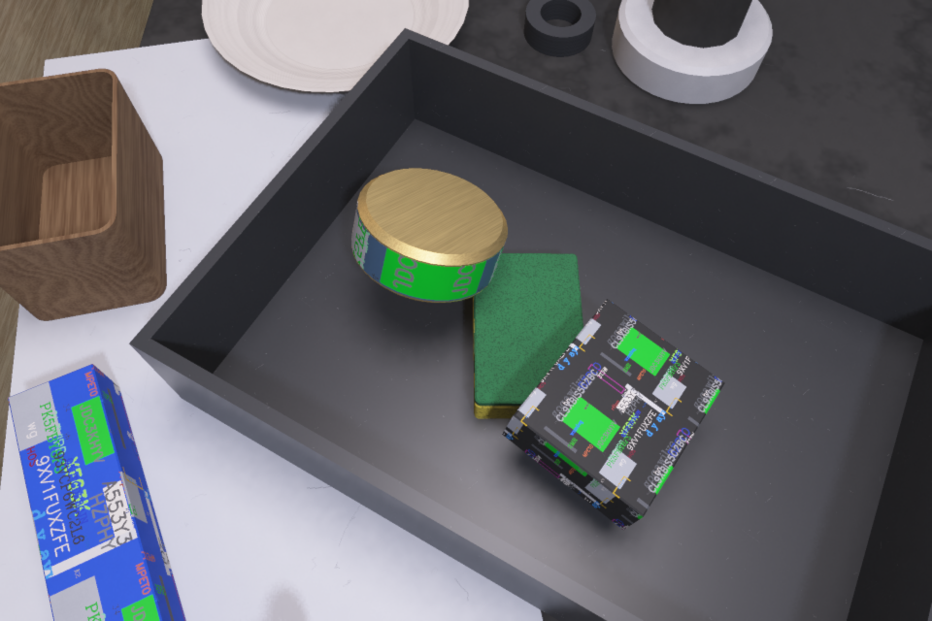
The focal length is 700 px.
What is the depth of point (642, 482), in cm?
33.2
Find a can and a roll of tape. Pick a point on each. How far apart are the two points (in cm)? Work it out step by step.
Can: at (427, 235), depth ≈ 36.7 cm
Roll of tape: at (559, 37), depth ≈ 53.2 cm
Difference in the image plane ≈ 19.1 cm
Depth difference = 53.2 - 36.7 = 16.5 cm
Total distance = √(difference in the image plane² + depth difference²) = √(19.1² + 16.5²) = 25.2 cm
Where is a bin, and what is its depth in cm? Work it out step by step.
Position in the image: (77, 197)
Edges: (76, 72), (84, 313)
Apparent size = √((84 - 76)² + (313 - 72)²) = 241 px
Actual size ≈ 14.9 cm
Distance from the camera = focal length · actual size / apparent size = 700 · 14.9 / 241 = 43.3 cm
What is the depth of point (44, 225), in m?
0.464
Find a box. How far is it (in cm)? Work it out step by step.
Position in the image: (615, 413)
Edges: (564, 483), (672, 346)
Apparent size = √((672 - 564)² + (483 - 346)²) = 174 px
Actual size ≈ 9.4 cm
Distance from the camera = focal length · actual size / apparent size = 700 · 9.4 / 174 = 37.8 cm
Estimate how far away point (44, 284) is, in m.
0.402
